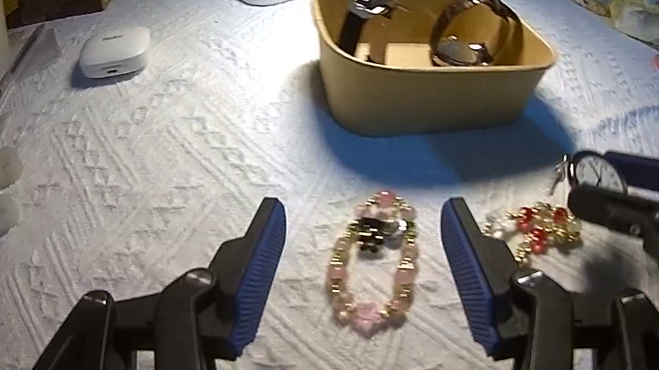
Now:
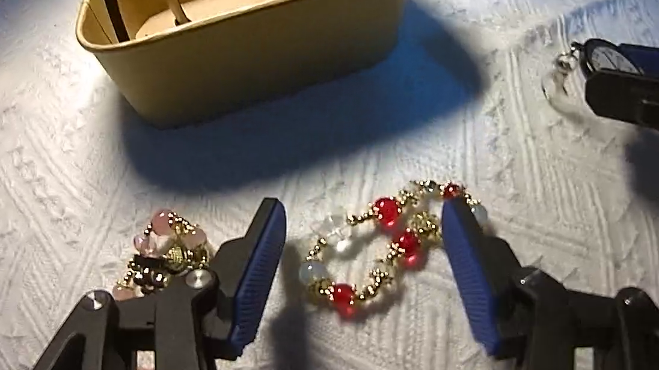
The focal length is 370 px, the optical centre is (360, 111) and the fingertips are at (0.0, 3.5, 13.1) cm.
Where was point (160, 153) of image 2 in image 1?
[356, 152]
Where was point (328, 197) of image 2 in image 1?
[488, 202]
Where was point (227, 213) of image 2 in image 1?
[422, 202]
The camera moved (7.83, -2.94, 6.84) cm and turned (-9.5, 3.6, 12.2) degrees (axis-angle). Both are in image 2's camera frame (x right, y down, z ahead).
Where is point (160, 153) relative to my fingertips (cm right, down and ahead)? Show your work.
In image 1: (356, 152)
Lens distortion: too large to triangulate
Estimated depth ≈ 14.8 cm
Right of the camera ≈ -9.0 cm
Down from the camera ≈ 1.9 cm
Offset = (right, down, depth) − fingertips = (-9.0, 1.9, 14.8) − (0.0, 3.5, 13.1) = (-9.0, -1.6, 1.7) cm
Is that point where the fingertips would close? no
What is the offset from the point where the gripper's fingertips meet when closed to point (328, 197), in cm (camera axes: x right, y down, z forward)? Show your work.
In image 1: (488, 202)
Lens distortion: too large to triangulate
Estimated depth ≈ 13.9 cm
Right of the camera = (x − centre x) × depth / focal length = (328 − 360) × 13.9 / 370 = -1.2 cm
Down from the camera = (y − centre y) × depth / focal length = (197 − 111) × 13.9 / 370 = 3.2 cm
Offset = (right, down, depth) − fingertips = (-1.2, 3.2, 13.9) − (0.0, 3.5, 13.1) = (-1.2, -0.3, 0.8) cm
Is that point where the fingertips would close? maybe
